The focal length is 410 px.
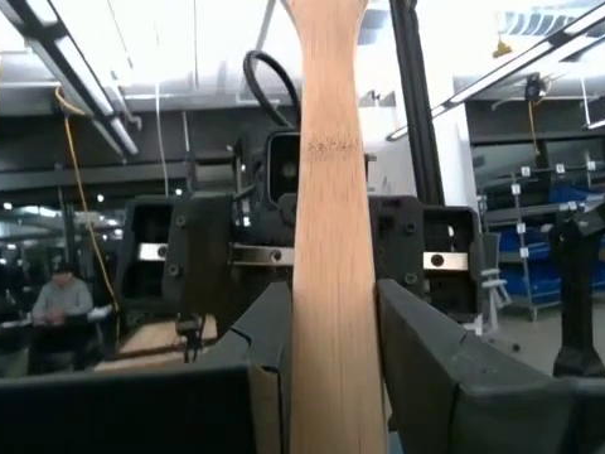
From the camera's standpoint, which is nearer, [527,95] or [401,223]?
[401,223]

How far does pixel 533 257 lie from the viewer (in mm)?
4682

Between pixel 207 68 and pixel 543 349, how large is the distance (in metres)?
4.026

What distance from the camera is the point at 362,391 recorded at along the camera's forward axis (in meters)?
0.097

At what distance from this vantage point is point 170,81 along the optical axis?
4237 millimetres

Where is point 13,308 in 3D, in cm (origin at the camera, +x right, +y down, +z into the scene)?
(-283.0, 79.7, 399.5)

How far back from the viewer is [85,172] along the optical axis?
4.465 meters

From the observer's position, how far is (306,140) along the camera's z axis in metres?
0.131

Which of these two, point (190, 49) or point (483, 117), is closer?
point (190, 49)

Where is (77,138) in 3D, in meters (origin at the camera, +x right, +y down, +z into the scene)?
(-2.460, -0.971, 4.488)

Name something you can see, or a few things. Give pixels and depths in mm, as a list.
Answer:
- shaft [332,240]: 116 mm

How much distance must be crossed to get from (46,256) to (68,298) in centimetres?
68.7

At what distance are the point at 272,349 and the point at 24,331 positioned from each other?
4569mm

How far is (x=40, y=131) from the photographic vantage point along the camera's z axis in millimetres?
4434

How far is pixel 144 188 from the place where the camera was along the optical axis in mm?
4571

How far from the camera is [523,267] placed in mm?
4637

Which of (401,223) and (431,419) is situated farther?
(401,223)

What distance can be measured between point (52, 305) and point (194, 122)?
2428 mm
